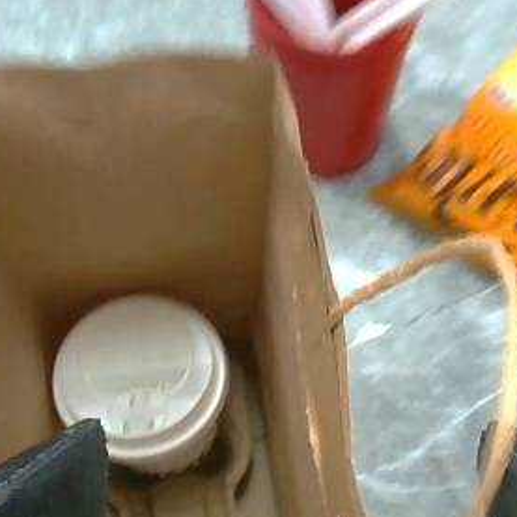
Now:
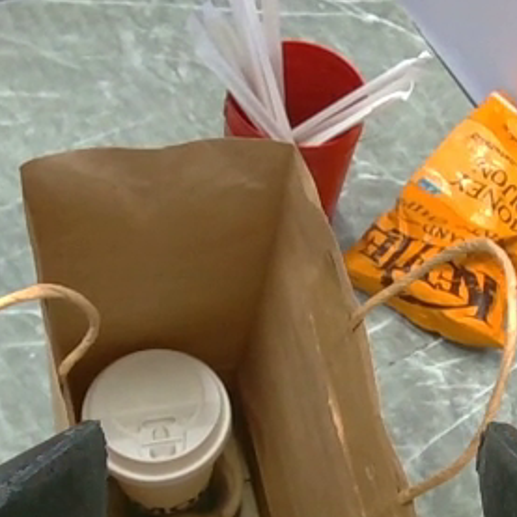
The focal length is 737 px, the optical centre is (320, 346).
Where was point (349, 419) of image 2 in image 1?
[326, 441]
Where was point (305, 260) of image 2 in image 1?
[291, 217]
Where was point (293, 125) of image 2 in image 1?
[335, 20]
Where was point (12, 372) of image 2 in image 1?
hidden
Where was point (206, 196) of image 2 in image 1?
[164, 127]
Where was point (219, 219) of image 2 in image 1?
[188, 155]
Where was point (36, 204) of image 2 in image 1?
out of view
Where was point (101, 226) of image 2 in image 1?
[30, 164]
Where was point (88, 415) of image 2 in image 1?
[60, 374]
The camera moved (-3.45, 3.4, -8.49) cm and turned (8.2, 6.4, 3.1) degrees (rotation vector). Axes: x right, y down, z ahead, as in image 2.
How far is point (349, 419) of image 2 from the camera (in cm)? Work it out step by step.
Same point in image 1: (326, 441)
Lens distortion: small
With the camera's turn undone = (326, 441) rotated by (-8.2, -6.4, -3.1) degrees = (251, 554)
Shift in y = 554 - 419 = 135 px
Pixels from centre = 554 - 346 = 208 px
Depth = (focal length * move down - pixels from centre * move ahead) / shift = (737 * 3.4 - 208 * (-8.49)) / 135 = (2505.8 - (-1765.92)) / 135 = 4271.72 / 135 = 31.6 cm
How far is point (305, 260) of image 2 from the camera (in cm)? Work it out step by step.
Same point in image 1: (291, 217)
Lens distortion: small
With the camera's turn undone = (291, 217) rotated by (-8.2, -6.4, -3.1) degrees = (205, 327)
Shift in x = 205 - 305 = -100 px
Pixels from centre = 205 - 320 = -115 px
Depth = (focal length * move right - pixels from centre * move ahead) / shift = (737 * (-3.45) - (-115) * (-8.49)) / (-100) = (-2542.65 - 976.35) / (-100) = -3519 / (-100) = 35.2 cm
